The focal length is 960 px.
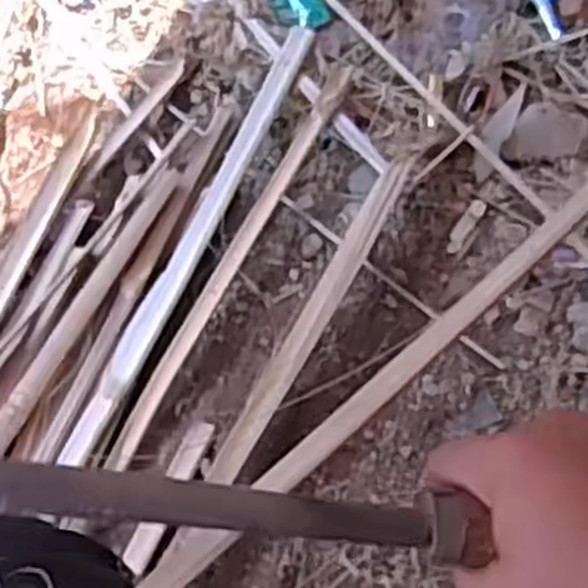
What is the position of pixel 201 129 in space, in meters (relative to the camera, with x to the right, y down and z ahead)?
(-0.100, -0.181, 1.062)

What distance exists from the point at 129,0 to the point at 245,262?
388 mm

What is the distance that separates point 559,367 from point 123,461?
412 mm

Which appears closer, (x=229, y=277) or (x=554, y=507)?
(x=554, y=507)

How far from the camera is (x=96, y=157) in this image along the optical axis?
105.5cm

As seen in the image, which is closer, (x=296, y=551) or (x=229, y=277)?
(x=296, y=551)

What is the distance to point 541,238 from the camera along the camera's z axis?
1.455 feet

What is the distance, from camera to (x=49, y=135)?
3.631ft

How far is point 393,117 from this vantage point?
40.43 inches

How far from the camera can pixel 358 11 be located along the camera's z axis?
1.08 m

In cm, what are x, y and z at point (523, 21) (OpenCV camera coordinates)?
(25.4, -30.0, 105.0)

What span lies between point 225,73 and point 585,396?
0.53 metres

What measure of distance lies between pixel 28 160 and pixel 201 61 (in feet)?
0.74

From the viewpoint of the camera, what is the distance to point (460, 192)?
996 millimetres

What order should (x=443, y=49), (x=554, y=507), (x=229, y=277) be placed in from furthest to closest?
(x=443, y=49)
(x=229, y=277)
(x=554, y=507)

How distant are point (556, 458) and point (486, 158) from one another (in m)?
0.67

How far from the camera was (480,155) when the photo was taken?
993 mm

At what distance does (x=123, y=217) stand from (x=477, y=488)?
2.227 ft

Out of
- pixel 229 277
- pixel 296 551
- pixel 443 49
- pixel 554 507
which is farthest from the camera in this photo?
pixel 443 49

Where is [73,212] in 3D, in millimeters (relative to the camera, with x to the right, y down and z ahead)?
(-230, -85, 1015)

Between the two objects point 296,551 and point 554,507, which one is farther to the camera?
point 296,551

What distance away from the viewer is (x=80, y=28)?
3.792 feet

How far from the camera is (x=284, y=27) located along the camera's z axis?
108.4cm
